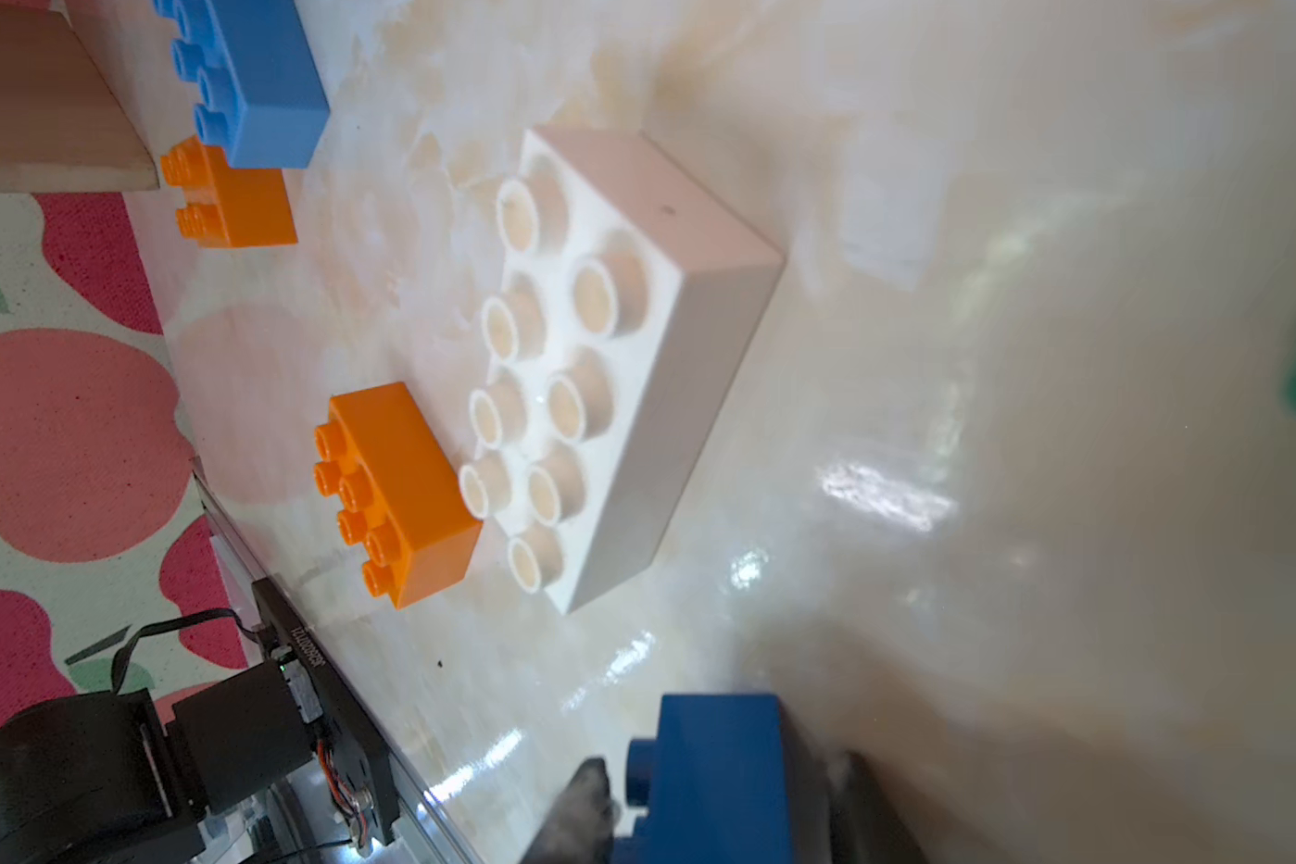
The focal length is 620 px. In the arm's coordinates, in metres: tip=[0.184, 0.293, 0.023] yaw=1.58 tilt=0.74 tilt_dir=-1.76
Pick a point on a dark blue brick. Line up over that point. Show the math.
Dark blue brick: pixel (711, 845)
Spot straight below the gripper: (770, 746)
Gap right in the image ~ 0.009 m (measured in the arm's xy plane; from this camera angle, the point appears left of the landing spot)
Gap up in the image ~ 0.007 m (measured in the arm's xy plane; from this camera angle, the point appears below the landing spot)
Image right, in the arm's axes = (cos(yaw), sin(yaw)) = (cos(1.58), sin(1.58)) = (-0.009, 1.000)
Image up, in the arm's axes = (-sin(yaw), cos(yaw)) = (-1.000, -0.009)
Move = gap right * image right + gap up * image up = 0.009 * (-0.009, 1.000) + 0.007 * (-1.000, -0.009) = (-0.007, 0.009) m
Goal = tip + move = (0.184, 0.293) + (-0.007, 0.009) = (0.177, 0.302) m
Distance to move = sqrt((-0.007)**2 + 0.009**2) = 0.011 m
Already lined up (within 0.02 m)? 0.011 < 0.02, so yes
